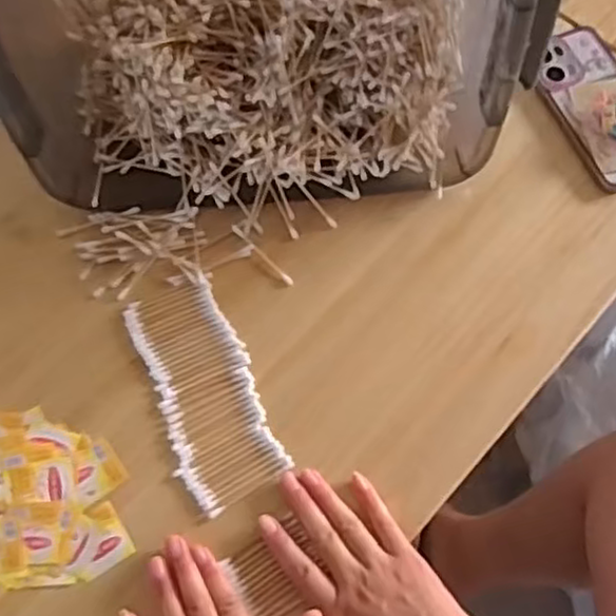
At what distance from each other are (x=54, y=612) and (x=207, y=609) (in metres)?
0.11

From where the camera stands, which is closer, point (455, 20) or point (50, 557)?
point (50, 557)

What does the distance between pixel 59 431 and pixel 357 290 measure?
252 mm

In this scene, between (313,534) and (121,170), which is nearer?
(313,534)

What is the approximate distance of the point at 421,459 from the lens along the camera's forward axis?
0.55 m

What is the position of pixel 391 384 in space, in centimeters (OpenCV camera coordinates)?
(6.5, 5.9, 57.5)

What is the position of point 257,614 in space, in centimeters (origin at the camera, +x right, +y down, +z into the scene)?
(-3.4, 20.9, 50.9)

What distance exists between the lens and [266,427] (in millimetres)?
563

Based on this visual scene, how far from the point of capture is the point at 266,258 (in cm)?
61.6

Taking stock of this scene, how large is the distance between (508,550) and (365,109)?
460 millimetres

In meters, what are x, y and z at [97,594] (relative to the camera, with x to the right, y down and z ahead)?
(-0.146, 0.200, 0.521)

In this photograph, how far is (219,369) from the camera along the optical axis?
578mm

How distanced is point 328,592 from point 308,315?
210 mm

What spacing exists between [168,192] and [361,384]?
22.6 centimetres

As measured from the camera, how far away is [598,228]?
61.1 cm

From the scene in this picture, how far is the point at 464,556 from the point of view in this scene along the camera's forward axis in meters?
0.83

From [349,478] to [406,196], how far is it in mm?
238

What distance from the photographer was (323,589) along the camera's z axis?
49.9cm

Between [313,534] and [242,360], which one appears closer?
[313,534]

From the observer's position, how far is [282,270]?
0.61 metres

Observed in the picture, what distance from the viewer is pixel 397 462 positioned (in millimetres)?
553
